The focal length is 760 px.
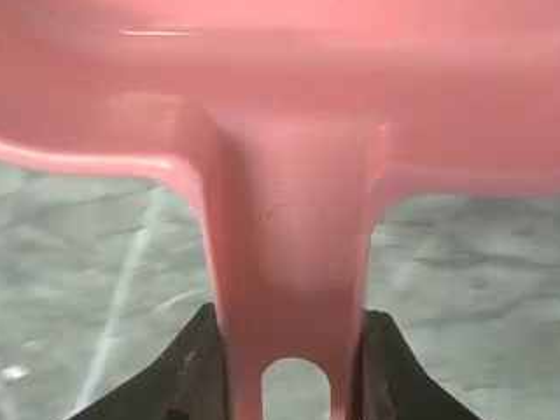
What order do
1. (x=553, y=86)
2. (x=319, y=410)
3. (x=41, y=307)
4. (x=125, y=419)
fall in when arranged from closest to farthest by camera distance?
(x=125, y=419), (x=553, y=86), (x=319, y=410), (x=41, y=307)

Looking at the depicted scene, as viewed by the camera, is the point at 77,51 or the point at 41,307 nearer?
the point at 77,51

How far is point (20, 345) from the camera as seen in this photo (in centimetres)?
25.9

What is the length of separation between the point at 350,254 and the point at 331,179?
0.013 metres

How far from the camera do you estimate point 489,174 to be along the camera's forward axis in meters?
0.102

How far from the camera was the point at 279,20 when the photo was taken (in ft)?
0.407

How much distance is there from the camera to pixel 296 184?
4.53 inches

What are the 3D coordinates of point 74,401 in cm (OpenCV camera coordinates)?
(-7.0, 6.6, 26.4)

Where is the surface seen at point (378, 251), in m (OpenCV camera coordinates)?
(0.028, 0.012, 0.211)

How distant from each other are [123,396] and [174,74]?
5.0 centimetres

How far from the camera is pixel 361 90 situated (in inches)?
4.52

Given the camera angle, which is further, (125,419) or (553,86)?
(553,86)

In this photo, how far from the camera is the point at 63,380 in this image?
0.261 metres

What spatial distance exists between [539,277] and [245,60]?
120 mm

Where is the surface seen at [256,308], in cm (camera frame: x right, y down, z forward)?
(-0.4, 1.6, 12.6)

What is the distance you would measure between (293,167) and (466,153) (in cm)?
2.6

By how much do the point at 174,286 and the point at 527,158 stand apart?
0.150 meters

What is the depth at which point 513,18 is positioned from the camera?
116mm

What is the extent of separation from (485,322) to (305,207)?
11.6cm

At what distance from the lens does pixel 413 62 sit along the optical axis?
0.390 feet

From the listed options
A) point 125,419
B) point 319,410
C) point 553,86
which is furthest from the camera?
point 319,410

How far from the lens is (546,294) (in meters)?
0.205
